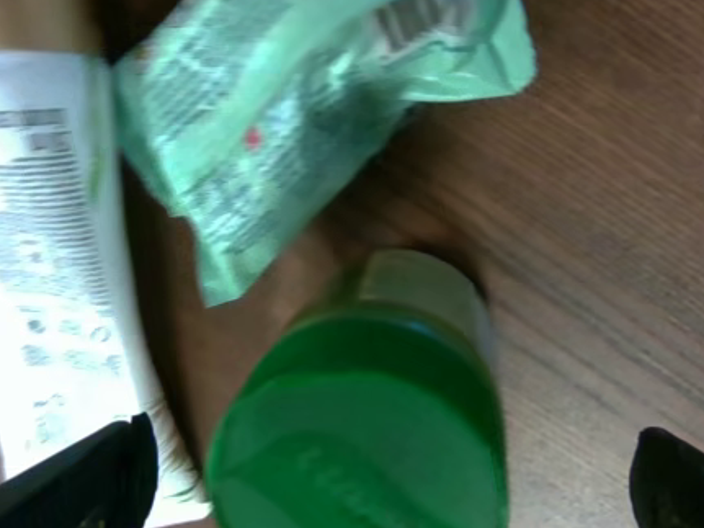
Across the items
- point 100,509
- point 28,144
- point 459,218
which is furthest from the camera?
point 459,218

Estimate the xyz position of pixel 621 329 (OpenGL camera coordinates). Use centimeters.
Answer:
(9.1, -2.2, -17.3)

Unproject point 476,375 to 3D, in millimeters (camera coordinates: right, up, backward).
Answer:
(26, -23, -111)

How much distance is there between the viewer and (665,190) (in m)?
0.157

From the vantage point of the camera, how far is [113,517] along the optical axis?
0.291 ft

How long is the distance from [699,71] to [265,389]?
14.7 cm

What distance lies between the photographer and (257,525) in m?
0.114

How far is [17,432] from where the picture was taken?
19.3cm

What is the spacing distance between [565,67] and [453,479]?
0.120 metres

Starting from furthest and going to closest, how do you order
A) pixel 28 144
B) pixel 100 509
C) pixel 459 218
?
pixel 459 218, pixel 28 144, pixel 100 509

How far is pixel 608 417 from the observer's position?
183 mm

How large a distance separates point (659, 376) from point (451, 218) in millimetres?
90

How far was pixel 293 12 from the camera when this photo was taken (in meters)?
0.126

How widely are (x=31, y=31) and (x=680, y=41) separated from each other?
0.579ft

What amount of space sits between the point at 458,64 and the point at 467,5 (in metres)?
0.013

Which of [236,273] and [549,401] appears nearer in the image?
[236,273]

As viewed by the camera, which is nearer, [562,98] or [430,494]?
[430,494]

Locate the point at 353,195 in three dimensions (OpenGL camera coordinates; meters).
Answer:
(0.001, 0.023, -0.178)

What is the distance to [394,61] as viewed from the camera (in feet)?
0.430

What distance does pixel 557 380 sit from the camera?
18.3 centimetres

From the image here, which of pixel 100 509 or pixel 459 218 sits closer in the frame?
pixel 100 509

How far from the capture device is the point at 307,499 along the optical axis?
109 millimetres

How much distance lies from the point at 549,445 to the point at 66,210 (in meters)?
0.178
